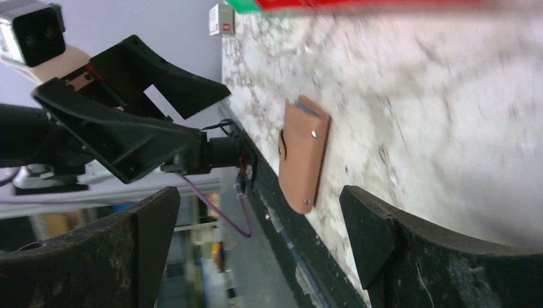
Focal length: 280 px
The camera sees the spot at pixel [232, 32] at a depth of 56cm.
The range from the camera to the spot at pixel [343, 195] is 15cm.
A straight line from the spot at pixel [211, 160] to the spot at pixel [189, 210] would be 221cm long.
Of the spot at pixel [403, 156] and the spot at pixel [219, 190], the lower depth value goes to the spot at pixel [403, 156].
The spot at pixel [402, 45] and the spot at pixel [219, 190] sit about 81cm from each other.
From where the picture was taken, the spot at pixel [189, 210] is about 259cm away.
